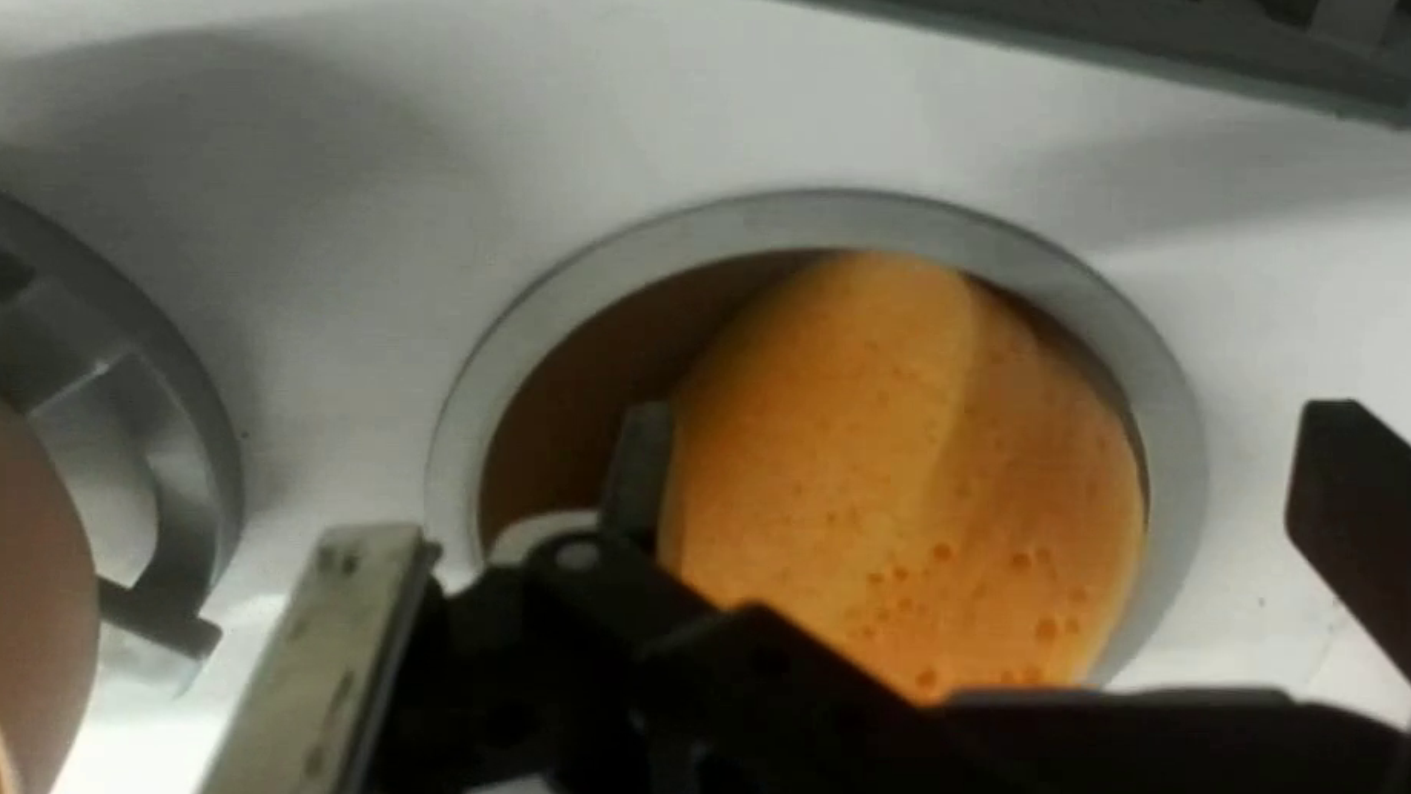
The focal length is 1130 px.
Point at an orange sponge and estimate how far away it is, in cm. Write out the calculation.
Location: (908, 464)
Opposite edges: (691, 364), (1134, 581)
Size in pixels = sqrt((1134 - 691)^2 + (581 - 364)^2) = 493 px
Physical size ≈ 9.9 cm
Distance = focal length * physical size / size in pixels = 1130 * 9.9 / 493 = 22.7 cm
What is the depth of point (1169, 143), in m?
0.208
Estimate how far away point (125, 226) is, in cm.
21.2
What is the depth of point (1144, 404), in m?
0.233
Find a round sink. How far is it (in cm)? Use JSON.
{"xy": [825, 215], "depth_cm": 21.0}
